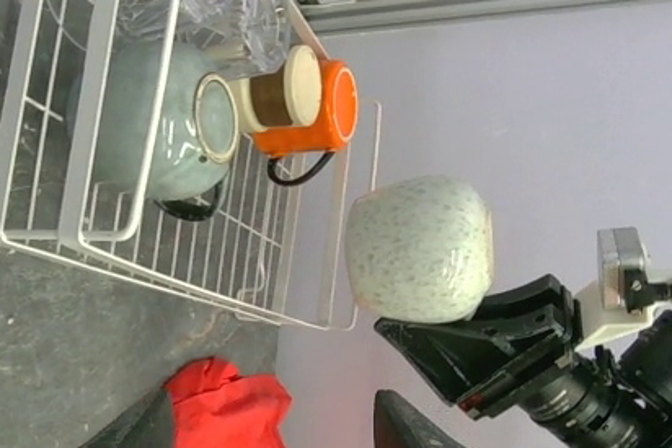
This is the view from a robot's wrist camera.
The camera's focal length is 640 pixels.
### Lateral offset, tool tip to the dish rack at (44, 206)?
left: 0.161 metres

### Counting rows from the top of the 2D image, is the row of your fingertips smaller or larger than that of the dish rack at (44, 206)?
larger

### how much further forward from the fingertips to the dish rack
0.265 metres

